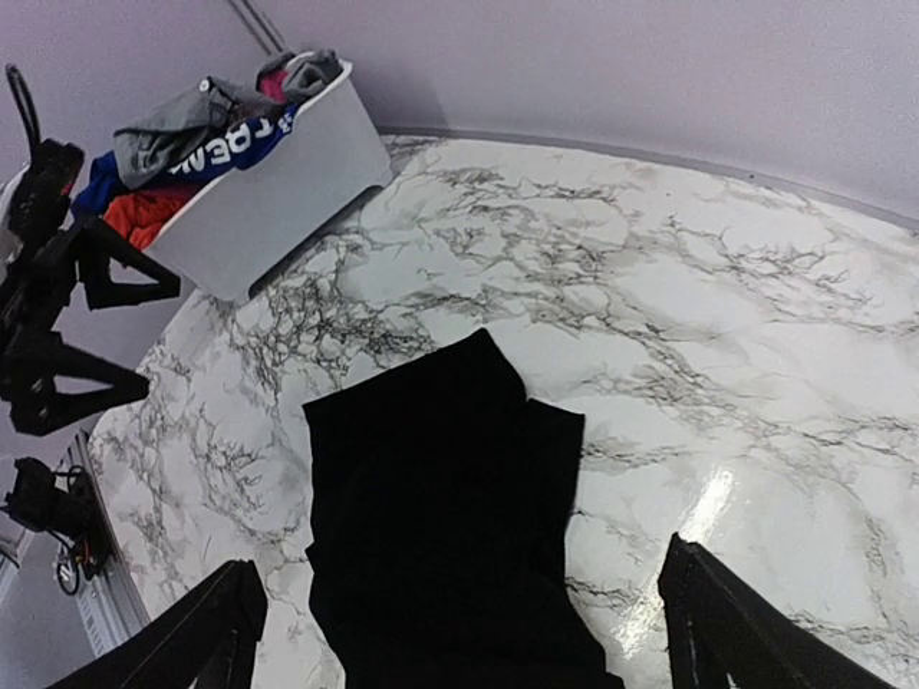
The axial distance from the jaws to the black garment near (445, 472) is 22.3 cm.
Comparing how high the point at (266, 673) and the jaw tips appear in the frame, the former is lower.
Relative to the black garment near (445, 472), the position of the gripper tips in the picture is lower.
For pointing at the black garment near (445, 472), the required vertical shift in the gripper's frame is down.
